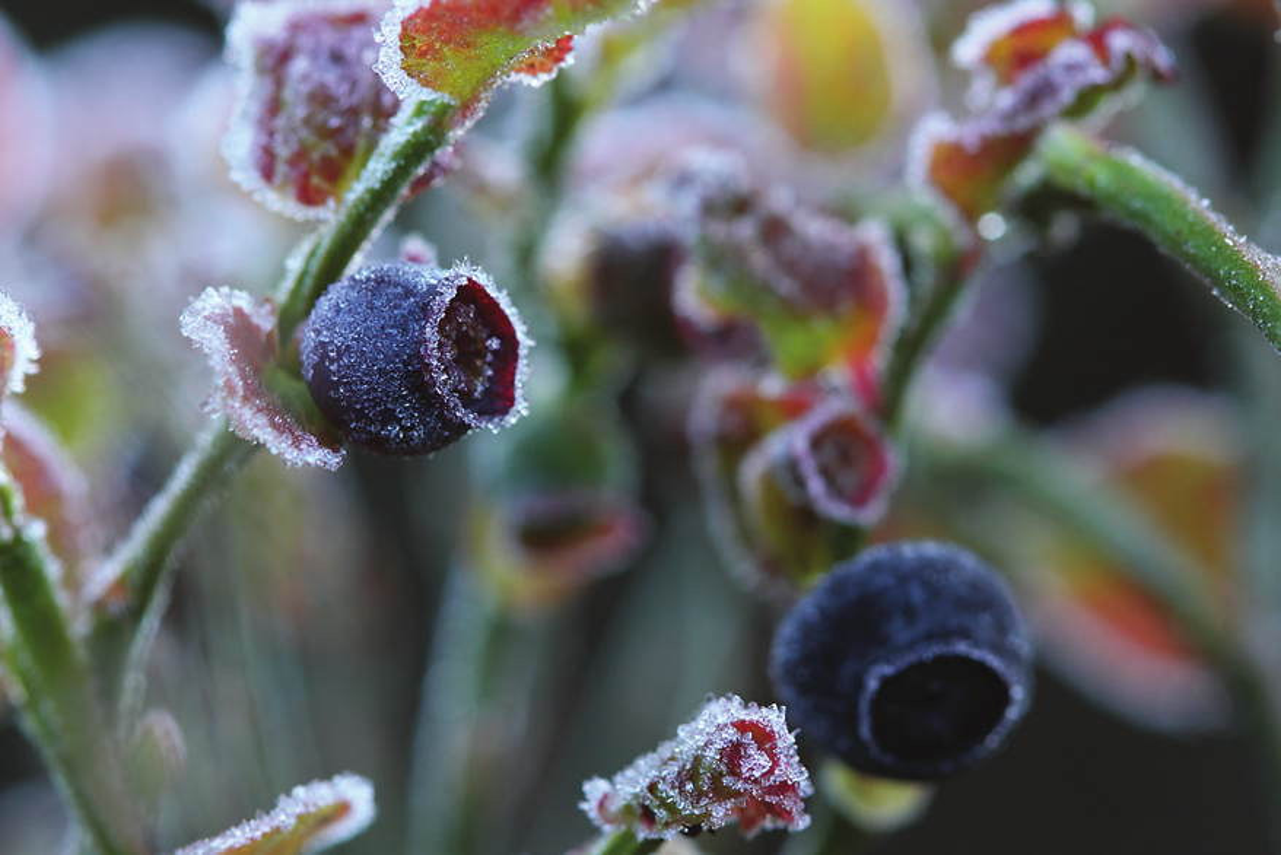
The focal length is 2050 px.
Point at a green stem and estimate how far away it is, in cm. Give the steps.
Location: (218, 438)
Edge pixels: (99, 661), (428, 101)
Apparent span = √((428 − 99)² + (661 − 101)²) = 649 px
True span ≈ 1.9 cm
Depth = focal length × true span ÷ apparent span = 2050 × 1.9 ÷ 649 = 6.0 cm
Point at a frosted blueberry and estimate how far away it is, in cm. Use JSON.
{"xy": [905, 661], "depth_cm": 6.4}
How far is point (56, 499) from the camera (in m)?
0.073
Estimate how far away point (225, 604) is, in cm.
9.5
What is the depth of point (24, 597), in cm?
6.2
